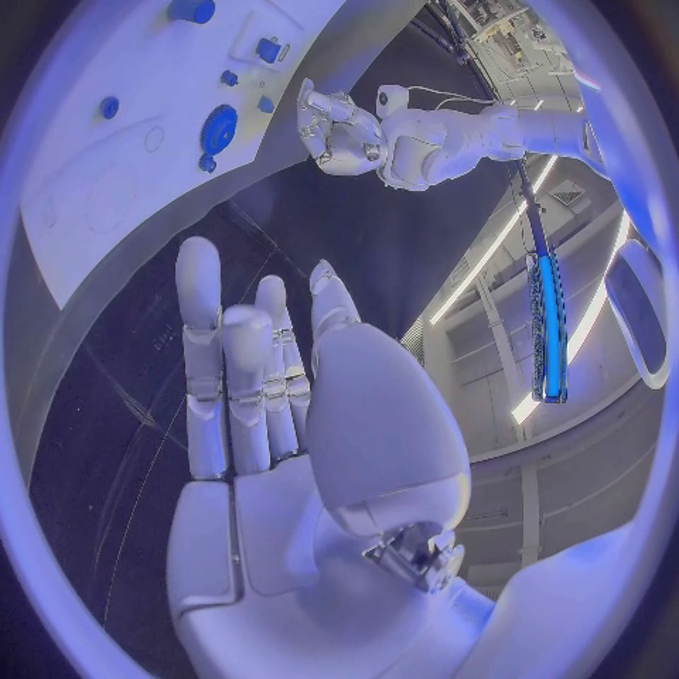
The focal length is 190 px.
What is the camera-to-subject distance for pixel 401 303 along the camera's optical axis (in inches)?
52.87

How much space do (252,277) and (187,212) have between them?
1.989 feet

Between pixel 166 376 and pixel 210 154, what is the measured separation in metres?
0.629

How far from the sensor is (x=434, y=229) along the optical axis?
1.056 meters

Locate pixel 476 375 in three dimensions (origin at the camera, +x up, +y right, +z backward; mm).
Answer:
(-444, 2171, -2403)

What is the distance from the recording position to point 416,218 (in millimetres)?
1017

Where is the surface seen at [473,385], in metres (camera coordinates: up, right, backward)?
(-0.559, 2.107, -2.386)

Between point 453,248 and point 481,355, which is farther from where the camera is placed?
point 481,355

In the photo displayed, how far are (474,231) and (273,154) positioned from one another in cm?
135.7

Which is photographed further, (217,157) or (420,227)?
(420,227)

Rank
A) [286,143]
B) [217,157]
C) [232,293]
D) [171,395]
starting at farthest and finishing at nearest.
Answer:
[232,293] > [171,395] > [286,143] > [217,157]

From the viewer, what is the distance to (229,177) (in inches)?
11.33

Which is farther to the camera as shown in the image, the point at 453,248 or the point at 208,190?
the point at 453,248

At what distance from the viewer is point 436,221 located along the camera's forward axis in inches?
40.37

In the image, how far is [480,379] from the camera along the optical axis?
2.343m

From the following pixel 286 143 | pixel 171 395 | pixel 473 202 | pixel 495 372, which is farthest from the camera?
pixel 495 372

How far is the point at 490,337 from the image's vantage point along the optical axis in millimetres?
2296

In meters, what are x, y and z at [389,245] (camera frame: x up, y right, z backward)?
(0.470, 0.354, -1.109)

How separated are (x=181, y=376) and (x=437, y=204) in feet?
4.904

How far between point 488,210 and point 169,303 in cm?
190.8

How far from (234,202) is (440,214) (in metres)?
1.196

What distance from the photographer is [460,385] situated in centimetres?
253.6

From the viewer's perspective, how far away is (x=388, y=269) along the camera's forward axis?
1.196m
